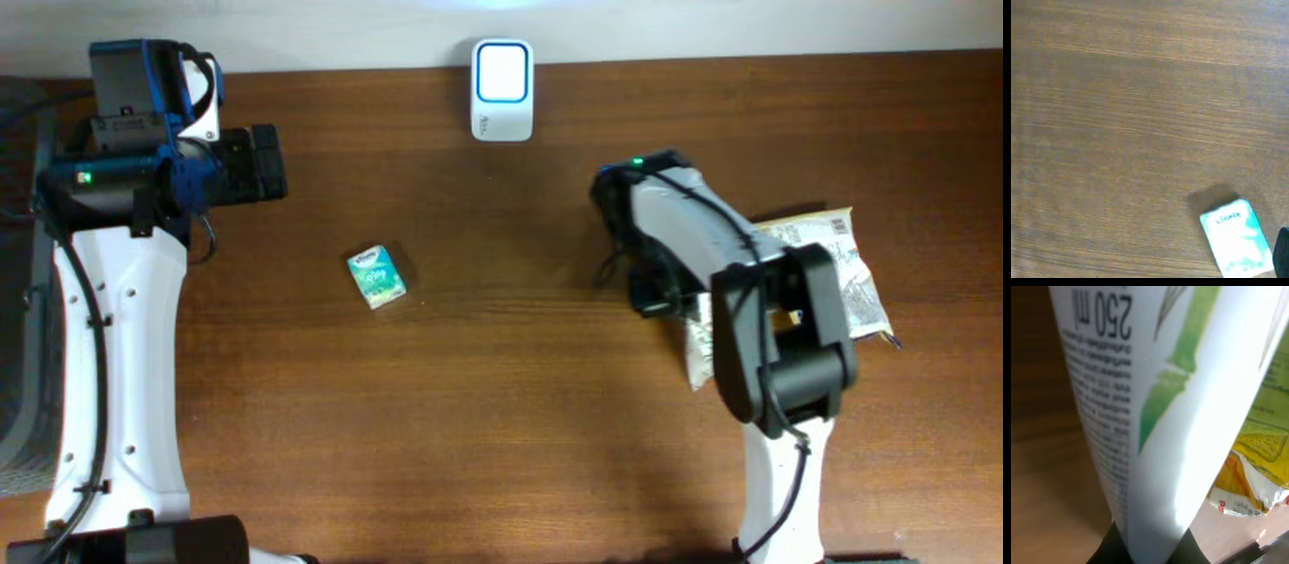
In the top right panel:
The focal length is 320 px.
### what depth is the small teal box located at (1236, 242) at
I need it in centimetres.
34.2

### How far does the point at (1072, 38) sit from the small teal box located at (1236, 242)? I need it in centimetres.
32.5

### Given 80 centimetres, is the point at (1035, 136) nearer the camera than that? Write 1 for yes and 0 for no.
1

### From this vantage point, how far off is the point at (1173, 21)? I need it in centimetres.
42.7

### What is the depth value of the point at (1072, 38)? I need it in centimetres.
42.2

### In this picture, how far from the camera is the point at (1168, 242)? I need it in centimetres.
36.9

